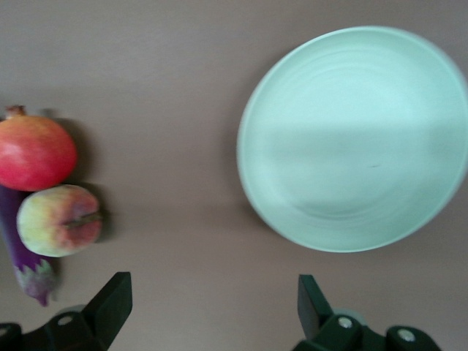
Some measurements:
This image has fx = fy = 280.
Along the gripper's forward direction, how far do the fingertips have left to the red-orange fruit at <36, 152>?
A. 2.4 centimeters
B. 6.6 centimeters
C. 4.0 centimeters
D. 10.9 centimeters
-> D.
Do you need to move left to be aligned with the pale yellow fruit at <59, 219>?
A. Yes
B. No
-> A.
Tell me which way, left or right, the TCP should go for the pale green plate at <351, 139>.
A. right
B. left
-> A.
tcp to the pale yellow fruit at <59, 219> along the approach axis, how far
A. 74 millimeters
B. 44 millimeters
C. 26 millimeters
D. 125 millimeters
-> D.
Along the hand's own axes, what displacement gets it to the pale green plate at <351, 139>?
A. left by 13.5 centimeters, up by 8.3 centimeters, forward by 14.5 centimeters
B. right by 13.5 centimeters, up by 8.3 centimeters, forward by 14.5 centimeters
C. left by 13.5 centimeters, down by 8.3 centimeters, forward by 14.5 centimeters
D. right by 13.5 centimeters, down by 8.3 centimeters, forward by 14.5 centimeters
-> B.
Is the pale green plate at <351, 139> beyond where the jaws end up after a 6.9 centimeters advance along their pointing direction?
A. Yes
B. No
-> A.
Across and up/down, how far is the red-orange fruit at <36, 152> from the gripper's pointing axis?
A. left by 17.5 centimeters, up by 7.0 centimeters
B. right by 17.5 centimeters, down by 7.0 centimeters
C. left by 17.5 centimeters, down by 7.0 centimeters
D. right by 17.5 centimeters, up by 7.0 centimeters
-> A.
